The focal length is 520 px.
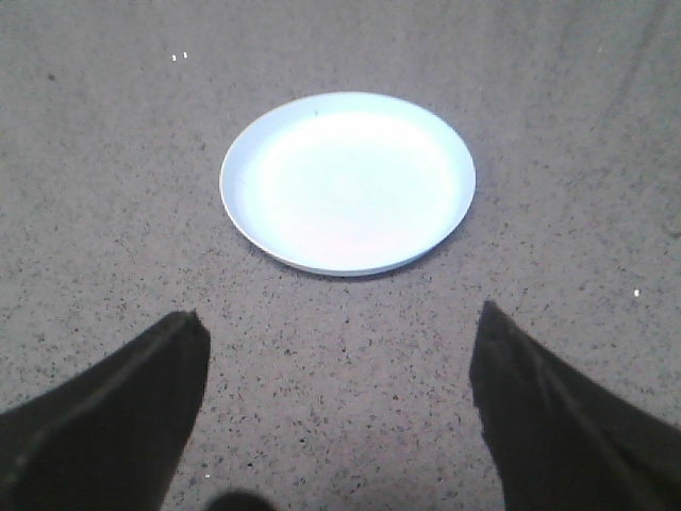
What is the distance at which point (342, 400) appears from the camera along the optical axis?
0.948ft

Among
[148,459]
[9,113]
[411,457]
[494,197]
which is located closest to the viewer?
[148,459]

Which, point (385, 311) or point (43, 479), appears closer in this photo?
point (43, 479)

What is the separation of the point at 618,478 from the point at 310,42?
511mm

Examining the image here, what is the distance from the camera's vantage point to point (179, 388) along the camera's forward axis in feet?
0.317

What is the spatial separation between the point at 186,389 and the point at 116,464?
22mm

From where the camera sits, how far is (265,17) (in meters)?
0.555

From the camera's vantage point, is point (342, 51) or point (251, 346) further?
point (342, 51)

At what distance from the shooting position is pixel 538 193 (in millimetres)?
384

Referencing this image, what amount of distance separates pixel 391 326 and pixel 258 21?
0.379m

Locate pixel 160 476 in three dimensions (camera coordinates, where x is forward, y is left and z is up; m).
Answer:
(0.089, 0.031, -0.042)

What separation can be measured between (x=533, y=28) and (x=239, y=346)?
1.415ft

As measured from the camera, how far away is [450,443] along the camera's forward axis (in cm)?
27.4

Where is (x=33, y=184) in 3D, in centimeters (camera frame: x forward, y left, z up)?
(40.1, 23.4, 3.6)

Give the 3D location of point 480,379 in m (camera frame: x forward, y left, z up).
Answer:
(0.105, -0.028, -0.030)

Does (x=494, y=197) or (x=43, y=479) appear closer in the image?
(x=43, y=479)

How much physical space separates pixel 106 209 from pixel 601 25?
19.49 inches

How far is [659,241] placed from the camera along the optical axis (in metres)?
0.351

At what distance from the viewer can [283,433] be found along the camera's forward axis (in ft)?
0.913

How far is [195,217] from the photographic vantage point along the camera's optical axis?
1.240ft

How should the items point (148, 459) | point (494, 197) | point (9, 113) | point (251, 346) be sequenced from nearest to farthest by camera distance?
point (148, 459), point (251, 346), point (494, 197), point (9, 113)

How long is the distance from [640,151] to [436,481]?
0.298m

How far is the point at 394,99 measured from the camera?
0.431 meters
